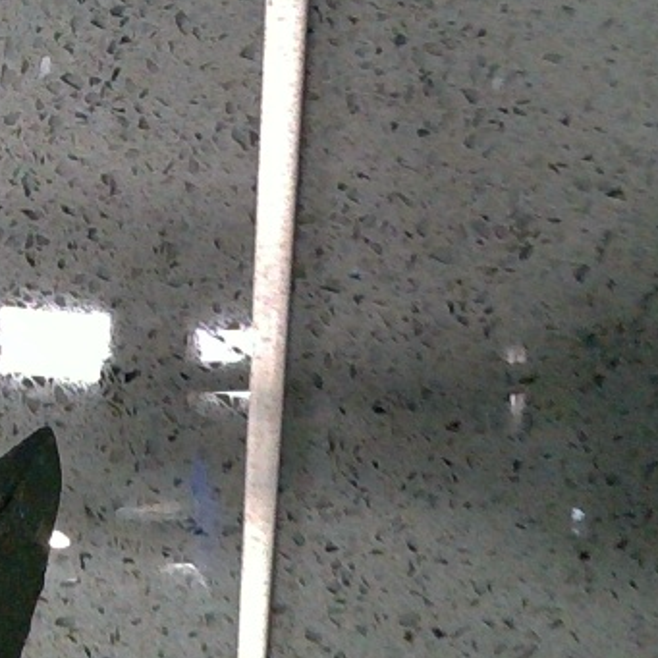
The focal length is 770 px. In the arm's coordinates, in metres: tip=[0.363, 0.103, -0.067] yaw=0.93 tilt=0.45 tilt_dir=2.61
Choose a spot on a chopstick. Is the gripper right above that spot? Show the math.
Chopstick: at (276, 249)
Where the gripper would land: (354, 388)
Gap right in the picture ≈ -0.014 m
Gap up in the picture ≈ 0.026 m
Picture right, in the arm's axes = (cos(yaw), sin(yaw)) = (cos(0.93), sin(0.93)) = (0.598, 0.802)
Picture up, in the arm's axes = (-sin(yaw), cos(yaw)) = (-0.802, 0.598)
Move = gap right * picture right + gap up * picture up = -0.014 * (0.598, 0.802) + 0.026 * (-0.802, 0.598) = (-0.029, 0.004) m
Goal = tip + move = (0.363, 0.103) + (-0.029, 0.004) = (0.334, 0.107) m
Distance to move = sqrt((-0.029)^2 + 0.004^2) = 0.029 m
Lined up (within 0.02 m)? 0.029 >= 0.02, so no
